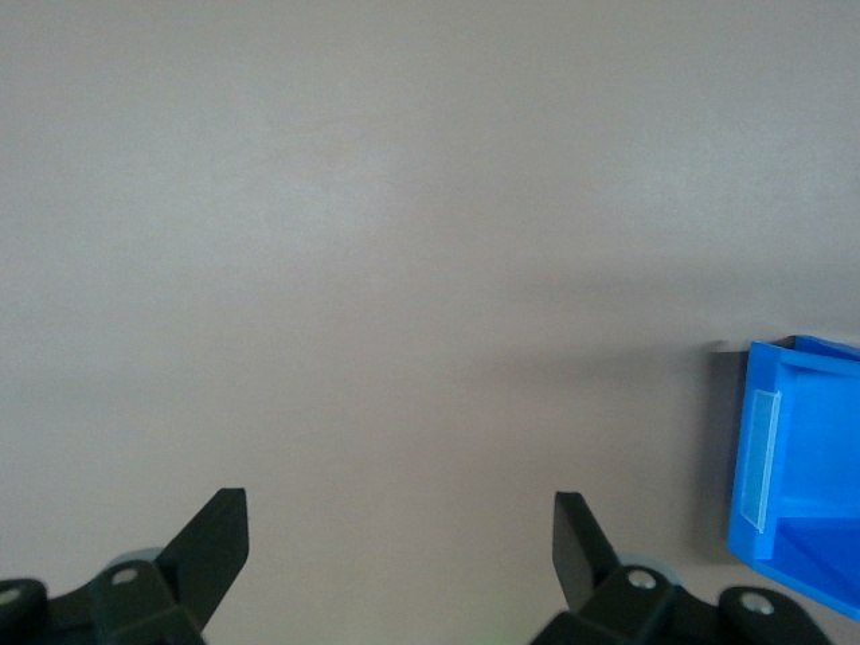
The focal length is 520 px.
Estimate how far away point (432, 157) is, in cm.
56.0
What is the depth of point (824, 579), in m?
0.520
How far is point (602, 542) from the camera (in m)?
0.123
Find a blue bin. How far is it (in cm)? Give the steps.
Location: (796, 500)
Edge pixels: (794, 339), (794, 587)
Size in the image = 587 − 339 = 248 px
Physical size ≈ 26.0 cm
Distance from the camera = focal length × physical size / size in the image = 520 × 26.0 / 248 = 54.5 cm
